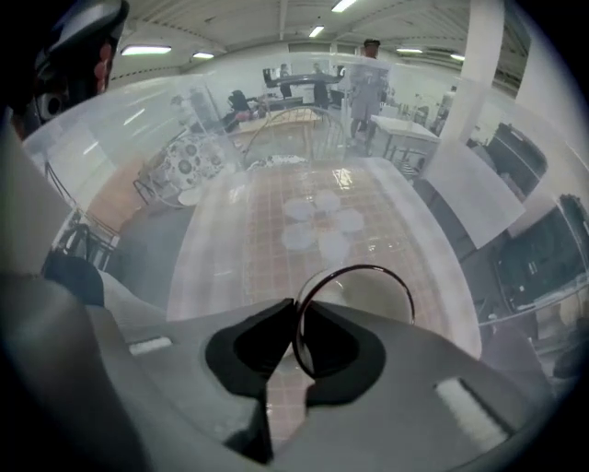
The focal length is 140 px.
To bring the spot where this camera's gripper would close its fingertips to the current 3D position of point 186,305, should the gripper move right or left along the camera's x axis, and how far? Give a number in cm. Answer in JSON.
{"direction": "left", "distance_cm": 21.2}

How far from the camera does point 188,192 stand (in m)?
0.710

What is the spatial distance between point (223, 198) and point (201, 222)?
0.091 meters

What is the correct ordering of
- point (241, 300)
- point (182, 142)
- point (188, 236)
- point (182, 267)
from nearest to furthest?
point (241, 300)
point (182, 267)
point (188, 236)
point (182, 142)

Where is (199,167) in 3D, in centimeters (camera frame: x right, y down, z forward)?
(-64.1, -42.2, 74.3)

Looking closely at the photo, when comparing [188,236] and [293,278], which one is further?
[188,236]

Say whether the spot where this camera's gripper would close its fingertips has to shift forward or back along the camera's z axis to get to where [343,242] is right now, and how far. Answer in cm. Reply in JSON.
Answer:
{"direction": "forward", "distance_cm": 15.4}

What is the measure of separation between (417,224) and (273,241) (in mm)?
329

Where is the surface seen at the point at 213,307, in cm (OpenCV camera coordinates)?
(-15.4, 13.6, 21.2)

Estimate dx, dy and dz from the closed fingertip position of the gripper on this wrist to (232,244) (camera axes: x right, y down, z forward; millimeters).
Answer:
(-133, -27, 173)

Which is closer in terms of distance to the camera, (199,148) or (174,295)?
(174,295)

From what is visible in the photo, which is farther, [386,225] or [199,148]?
[199,148]

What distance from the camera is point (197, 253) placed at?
0.273m

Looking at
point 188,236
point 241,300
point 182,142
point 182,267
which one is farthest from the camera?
point 182,142

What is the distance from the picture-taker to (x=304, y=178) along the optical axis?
0.375 metres

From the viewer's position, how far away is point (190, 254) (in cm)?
27.0

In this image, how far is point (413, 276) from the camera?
209mm

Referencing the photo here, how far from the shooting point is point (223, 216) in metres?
0.325

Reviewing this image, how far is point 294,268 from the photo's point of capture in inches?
9.53

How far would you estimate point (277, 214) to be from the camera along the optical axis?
0.313 metres

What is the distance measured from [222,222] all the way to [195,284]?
15.3cm

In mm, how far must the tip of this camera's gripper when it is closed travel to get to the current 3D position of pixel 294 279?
128

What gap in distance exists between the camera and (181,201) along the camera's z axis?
25.98 inches

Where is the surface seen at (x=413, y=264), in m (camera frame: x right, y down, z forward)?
(0.223, 0.061, 0.221)

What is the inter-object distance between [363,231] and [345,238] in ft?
0.137

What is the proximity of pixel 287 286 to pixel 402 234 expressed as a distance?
25.7 cm

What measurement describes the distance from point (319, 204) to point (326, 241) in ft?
0.326
